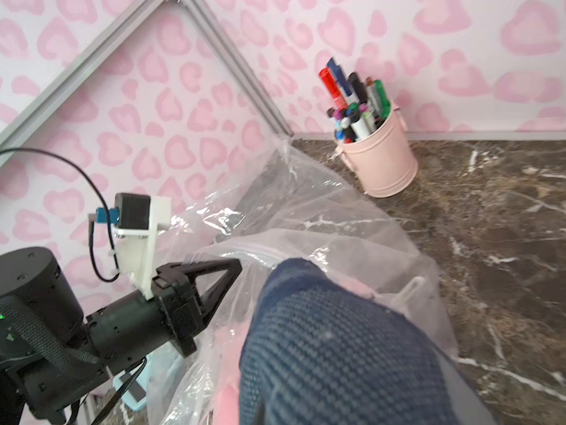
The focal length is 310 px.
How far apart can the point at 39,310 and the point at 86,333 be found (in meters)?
0.05

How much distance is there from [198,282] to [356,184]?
1.112ft

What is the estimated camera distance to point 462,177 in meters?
0.44

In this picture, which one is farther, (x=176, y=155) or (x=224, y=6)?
(x=176, y=155)

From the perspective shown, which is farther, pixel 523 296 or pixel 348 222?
pixel 348 222

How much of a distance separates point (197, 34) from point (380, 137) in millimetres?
489

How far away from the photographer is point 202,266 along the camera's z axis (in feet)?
1.05

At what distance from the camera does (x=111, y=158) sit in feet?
2.09

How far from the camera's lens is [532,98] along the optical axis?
1.336 feet

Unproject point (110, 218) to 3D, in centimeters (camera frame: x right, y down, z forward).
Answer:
(-15.6, 0.5, 28.6)

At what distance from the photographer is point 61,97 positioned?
54.2cm

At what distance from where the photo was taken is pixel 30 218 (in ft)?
1.89

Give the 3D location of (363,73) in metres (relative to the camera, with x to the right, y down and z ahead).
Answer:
(0.142, -0.227, 0.550)

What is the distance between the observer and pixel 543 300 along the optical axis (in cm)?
30.4

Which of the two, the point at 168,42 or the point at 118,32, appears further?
the point at 168,42

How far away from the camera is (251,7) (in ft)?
1.94

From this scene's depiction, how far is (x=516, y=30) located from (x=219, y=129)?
0.58 metres

